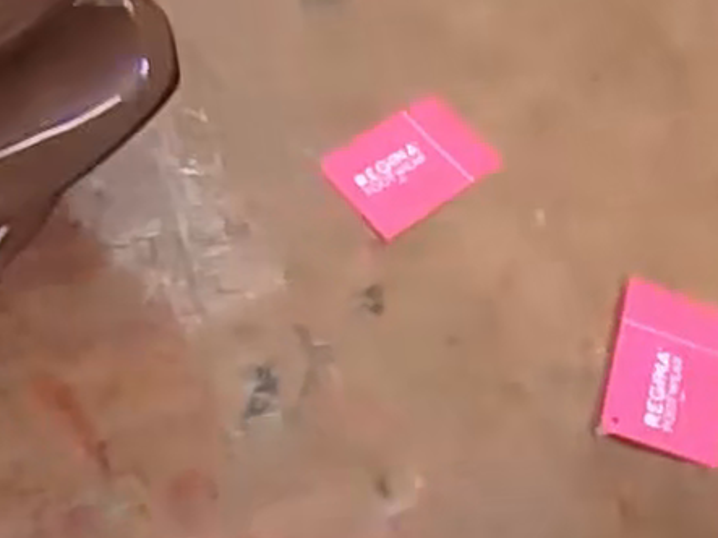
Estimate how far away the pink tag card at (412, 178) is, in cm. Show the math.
Edges: (349, 205), (470, 124)
Actual size ≈ 6.8 cm
Apparent size = √((470 − 349)² + (205 − 124)²) = 146 px
Focal length ≈ 1200 px
Depth = focal length × actual size ÷ apparent size = 1200 × 6.8 ÷ 146 = 55.9 cm
